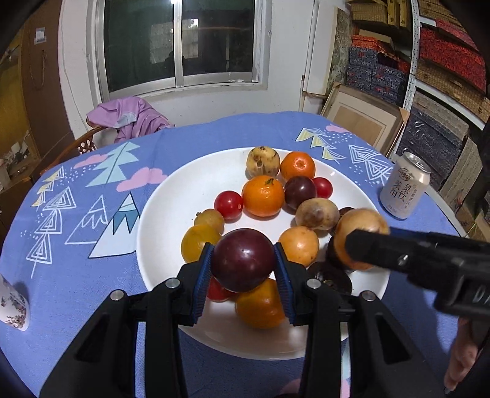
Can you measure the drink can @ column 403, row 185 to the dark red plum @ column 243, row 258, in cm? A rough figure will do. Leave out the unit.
25
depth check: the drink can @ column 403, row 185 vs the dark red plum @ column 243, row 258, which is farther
drink can
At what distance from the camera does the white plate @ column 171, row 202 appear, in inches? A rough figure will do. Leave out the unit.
8
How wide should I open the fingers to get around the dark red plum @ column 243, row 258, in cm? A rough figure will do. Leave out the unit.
4
